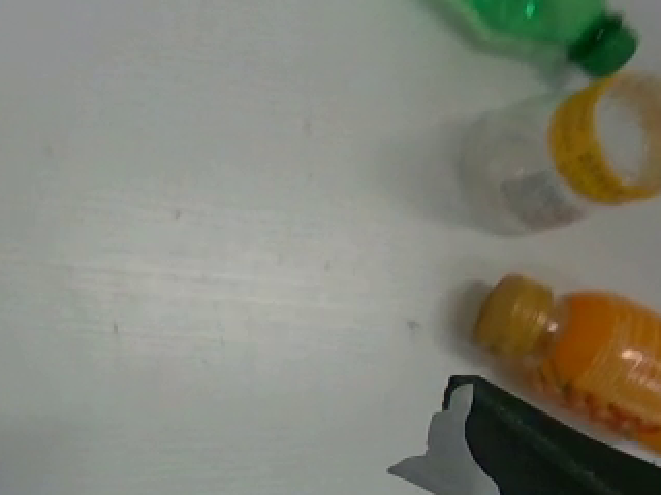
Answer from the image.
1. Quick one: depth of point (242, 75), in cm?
around 36.3 centimeters
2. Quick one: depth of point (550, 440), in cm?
around 11.0 centimeters
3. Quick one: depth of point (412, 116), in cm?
around 40.3 centimeters
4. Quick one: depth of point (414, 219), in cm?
around 39.7 centimeters
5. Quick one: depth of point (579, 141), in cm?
around 35.5 centimeters
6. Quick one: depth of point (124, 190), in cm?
around 33.2 centimeters
